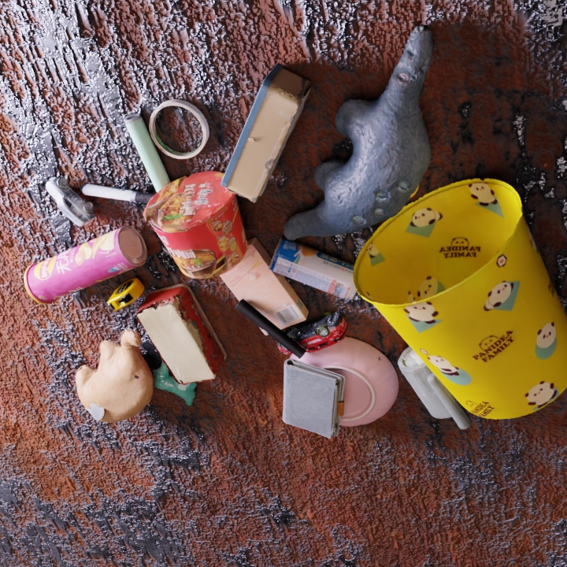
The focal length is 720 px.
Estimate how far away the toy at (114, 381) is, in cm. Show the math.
Edge pixels: (124, 330), (124, 419)
Actual span across the view ≈ 16.1 cm
Span in pixels = 419 - 330 = 89 px
Depth = focal length * actual span / span in pixels = 720 * 16.1 / 89 = 130.2 cm
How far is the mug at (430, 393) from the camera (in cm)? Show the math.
Edge pixels: (400, 355), (464, 429)
Actual span across the view ≈ 15.0 cm
Span in pixels = sqrt((464 - 400)^2 + (429 - 355)^2) = 98 px
Depth = focal length * actual span / span in pixels = 720 * 15.0 / 98 = 110.2 cm
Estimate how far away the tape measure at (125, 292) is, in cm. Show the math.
Edge pixels: (110, 305), (142, 282)
Actual span across the view ≈ 6.6 cm
Span in pixels = sqrt((142 - 110)^2 + (305 - 282)^2) = 39 px
Depth = focal length * actual span / span in pixels = 720 * 6.6 / 39 = 121.8 cm
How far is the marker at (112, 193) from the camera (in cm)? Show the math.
Edge pixels: (81, 188), (150, 199)
Actual span across the view ≈ 10.6 cm
Span in pixels = sqrt((150 - 81)^2 + (199 - 188)^2) = 70 px
Depth = focal length * actual span / span in pixels = 720 * 10.6 / 70 = 109.0 cm
